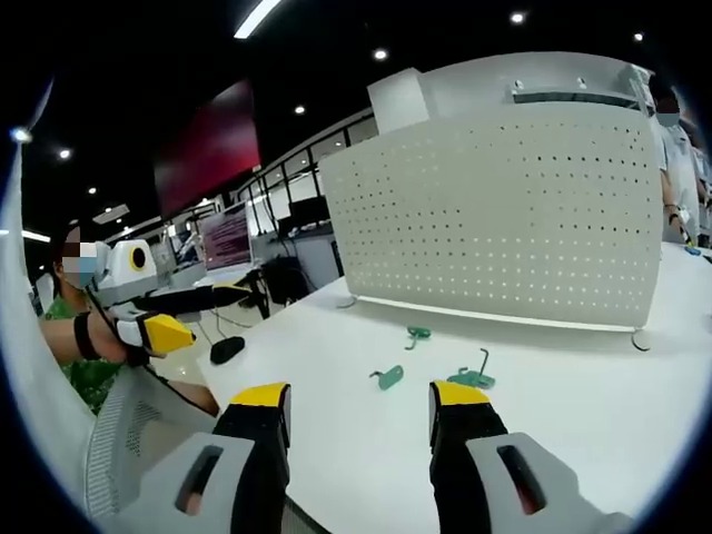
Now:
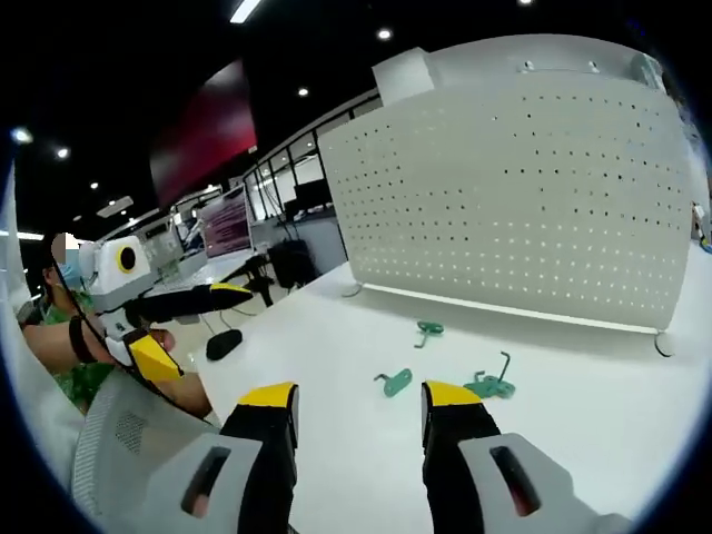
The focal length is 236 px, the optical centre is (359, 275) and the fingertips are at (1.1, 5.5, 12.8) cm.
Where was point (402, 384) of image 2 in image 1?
[394, 379]
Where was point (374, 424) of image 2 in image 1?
[370, 415]
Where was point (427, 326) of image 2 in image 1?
[416, 331]
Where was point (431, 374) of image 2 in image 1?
[419, 371]
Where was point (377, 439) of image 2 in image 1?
[373, 426]
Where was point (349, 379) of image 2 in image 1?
[345, 377]
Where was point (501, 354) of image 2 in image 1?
[480, 350]
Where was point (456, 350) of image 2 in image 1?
[443, 351]
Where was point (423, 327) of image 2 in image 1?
[412, 332]
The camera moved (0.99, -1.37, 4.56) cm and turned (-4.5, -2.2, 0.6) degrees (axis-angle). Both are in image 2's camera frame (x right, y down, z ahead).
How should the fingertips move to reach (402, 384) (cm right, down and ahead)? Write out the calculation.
In image 1: (394, 379)
Lens distortion: small
Without the rotation = (394, 379) rotated by (4.5, 2.2, -0.6) degrees = (403, 358)
Parallax in y = 358 - 384 = -26 px
Pixels from centre = 358 - 275 = 83 px
Depth = (focal length * move down - pixels from centre * move ahead) / parallax = (236 * (-1.37) - 83 * 4.56) / (-26) = (-323.32 - 378.48) / (-26) = -701.8 / (-26) = 27.0 cm
Right of the camera ≈ 5.3 cm
Down from the camera ≈ 13.7 cm
Offset = (right, down, depth) - fingertips = (5.3, 13.7, 27.0) - (1.1, 5.5, 12.8) = (4.2, 8.2, 14.2) cm
Between the fingers? no
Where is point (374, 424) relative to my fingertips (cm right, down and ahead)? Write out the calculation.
In image 1: (370, 415)
Lens distortion: too large to triangulate
Estimated depth ≈ 23.1 cm
Right of the camera ≈ 1.7 cm
Down from the camera ≈ 17.1 cm
Offset = (right, down, depth) - fingertips = (1.7, 17.1, 23.1) - (1.1, 5.5, 12.8) = (0.6, 11.6, 10.3) cm
Between the fingers? no
